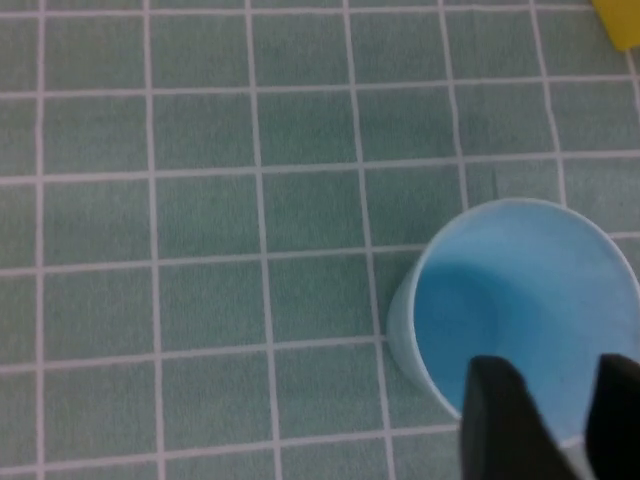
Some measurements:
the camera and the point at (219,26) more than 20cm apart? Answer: yes
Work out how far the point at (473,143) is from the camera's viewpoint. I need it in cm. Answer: About 30.1cm.
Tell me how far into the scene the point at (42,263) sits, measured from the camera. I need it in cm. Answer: That's 26.5cm.
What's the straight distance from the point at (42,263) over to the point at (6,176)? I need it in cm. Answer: roughly 4.4cm
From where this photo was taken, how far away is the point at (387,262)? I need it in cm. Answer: It's about 28.2cm away.
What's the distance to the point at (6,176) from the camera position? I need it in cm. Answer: Around 27.3cm.
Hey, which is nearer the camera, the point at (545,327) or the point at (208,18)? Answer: It looks like the point at (545,327) is nearer.
